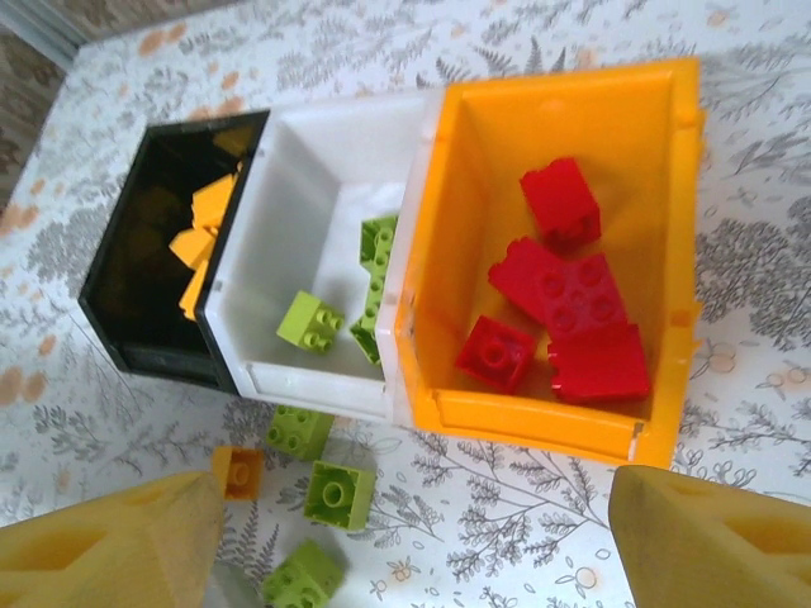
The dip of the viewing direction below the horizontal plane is 59°.
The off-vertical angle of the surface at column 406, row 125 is 1°.
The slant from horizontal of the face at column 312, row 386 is 38°.
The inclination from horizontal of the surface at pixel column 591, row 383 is 2°.
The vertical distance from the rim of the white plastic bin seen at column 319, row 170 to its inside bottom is 77 millimeters.
